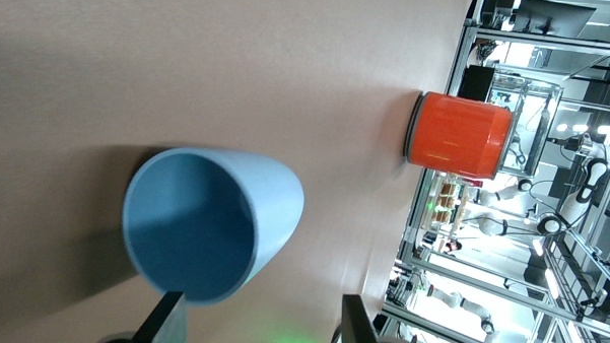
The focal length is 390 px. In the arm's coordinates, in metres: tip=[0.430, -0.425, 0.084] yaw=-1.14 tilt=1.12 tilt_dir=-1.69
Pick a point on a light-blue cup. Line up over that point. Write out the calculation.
Light-blue cup: at (209, 213)
Where the gripper would land: (110, 251)
Error right in the image ~ 0.070 m
Error up in the image ~ -0.021 m (as if seen from straight overhead; perspective puts the point's pixel above the landing spot)
Image right, in the arm's axes = (cos(yaw), sin(yaw)) = (cos(-1.14), sin(-1.14)) = (0.418, -0.909)
Image up, in the arm's axes = (-sin(yaw), cos(yaw)) = (0.909, 0.418)
Move = error right * image right + error up * image up = 0.070 * (0.418, -0.909) + (-0.021) * (0.909, 0.418) = (0.010, -0.072) m
New position = tip + move = (0.430, -0.425) + (0.010, -0.072) = (0.440, -0.497) m
Distance to move = sqrt(0.010**2 + (-0.072)**2) = 0.073 m
Lined up to begin with (within 0.02 m)? 0.073 >= 0.02, so no
